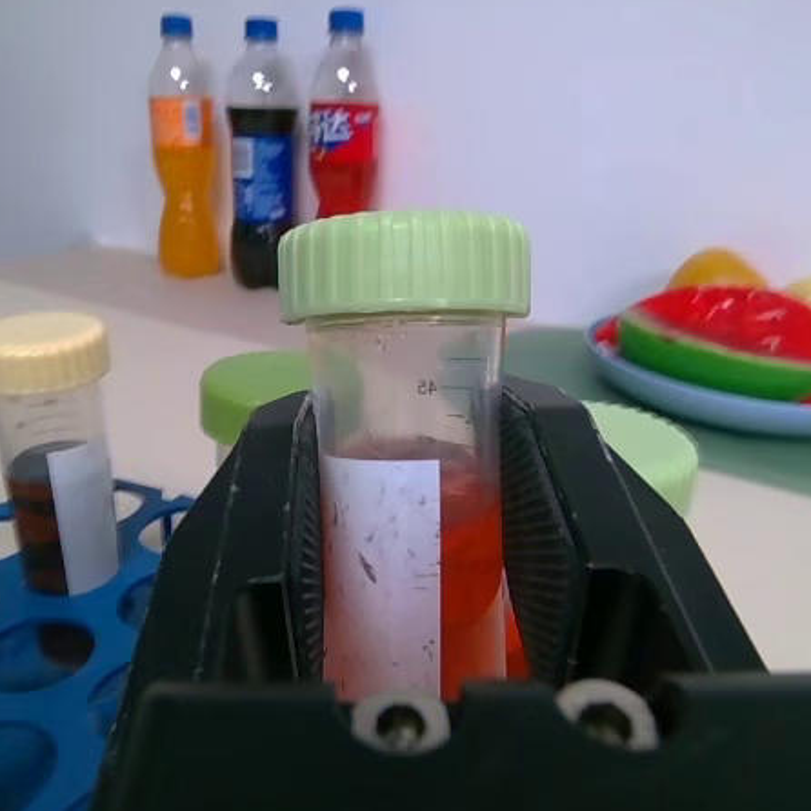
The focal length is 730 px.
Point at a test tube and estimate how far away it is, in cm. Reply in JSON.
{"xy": [40, 364], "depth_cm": 17.9}
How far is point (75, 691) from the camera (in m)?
0.170
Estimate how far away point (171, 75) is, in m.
0.744
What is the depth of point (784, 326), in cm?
47.6
